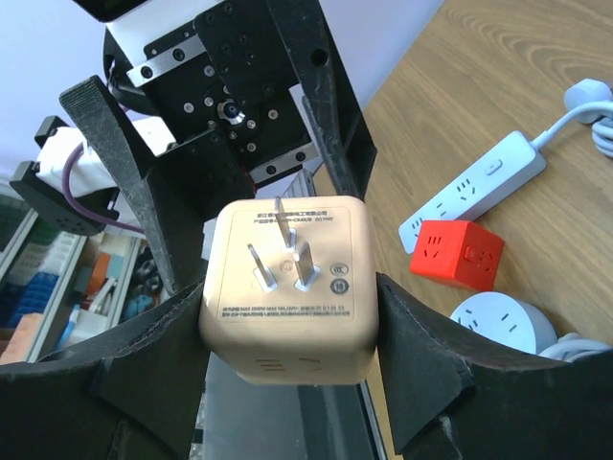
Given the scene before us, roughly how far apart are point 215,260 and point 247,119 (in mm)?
118

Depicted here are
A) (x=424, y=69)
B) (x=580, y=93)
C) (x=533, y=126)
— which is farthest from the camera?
(x=424, y=69)

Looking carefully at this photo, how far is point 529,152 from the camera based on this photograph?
353 millimetres

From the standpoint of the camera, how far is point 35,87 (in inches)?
25.59

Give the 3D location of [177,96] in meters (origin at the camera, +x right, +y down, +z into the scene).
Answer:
(-0.072, -0.075, 0.207)

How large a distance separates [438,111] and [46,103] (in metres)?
0.67

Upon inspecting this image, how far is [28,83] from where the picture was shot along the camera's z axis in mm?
644

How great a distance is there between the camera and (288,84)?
0.20 m

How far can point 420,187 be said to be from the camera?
0.51 meters

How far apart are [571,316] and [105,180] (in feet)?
1.56

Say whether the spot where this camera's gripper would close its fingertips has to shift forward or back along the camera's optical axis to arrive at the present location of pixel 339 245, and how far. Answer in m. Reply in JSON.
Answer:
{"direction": "back", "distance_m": 0.027}

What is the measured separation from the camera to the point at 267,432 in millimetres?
618

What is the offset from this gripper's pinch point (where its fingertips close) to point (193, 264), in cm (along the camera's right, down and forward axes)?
(-5.4, -0.3, 4.6)

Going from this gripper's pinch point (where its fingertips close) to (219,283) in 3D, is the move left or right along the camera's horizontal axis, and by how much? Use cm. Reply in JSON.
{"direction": "left", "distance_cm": 2.3}

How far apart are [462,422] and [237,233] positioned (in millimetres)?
89

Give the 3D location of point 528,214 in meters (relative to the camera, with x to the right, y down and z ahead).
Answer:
(0.214, -0.018, 0.365)

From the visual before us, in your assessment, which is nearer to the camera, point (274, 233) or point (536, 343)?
point (274, 233)

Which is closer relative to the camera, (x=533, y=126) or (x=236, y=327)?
(x=236, y=327)

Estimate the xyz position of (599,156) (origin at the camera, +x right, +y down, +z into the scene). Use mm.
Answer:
(254, -66, 327)

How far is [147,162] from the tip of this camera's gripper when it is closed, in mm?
104

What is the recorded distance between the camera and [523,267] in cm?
35.2

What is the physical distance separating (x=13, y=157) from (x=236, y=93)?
0.77 m

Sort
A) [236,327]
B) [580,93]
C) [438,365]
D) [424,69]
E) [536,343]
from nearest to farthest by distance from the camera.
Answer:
[438,365] < [236,327] < [536,343] < [580,93] < [424,69]

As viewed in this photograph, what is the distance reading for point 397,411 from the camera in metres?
0.11

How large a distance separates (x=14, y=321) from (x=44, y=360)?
2.36 metres

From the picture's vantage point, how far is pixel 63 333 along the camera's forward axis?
1991mm

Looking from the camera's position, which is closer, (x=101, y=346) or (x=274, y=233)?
(x=101, y=346)
